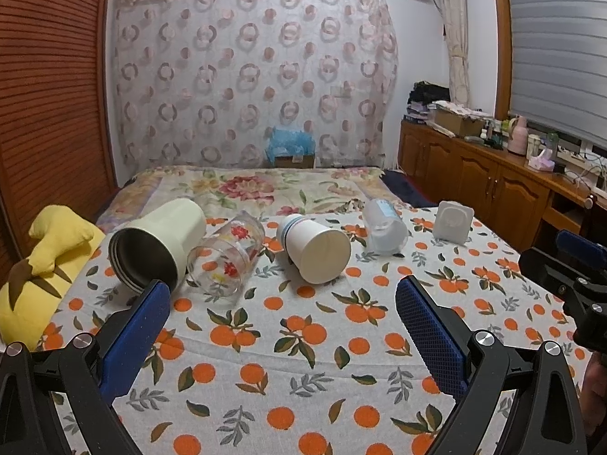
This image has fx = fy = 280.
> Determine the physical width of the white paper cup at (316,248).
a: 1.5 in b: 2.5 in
b
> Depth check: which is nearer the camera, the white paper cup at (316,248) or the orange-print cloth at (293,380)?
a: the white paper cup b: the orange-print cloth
b
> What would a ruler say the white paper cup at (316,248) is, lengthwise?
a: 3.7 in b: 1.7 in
a
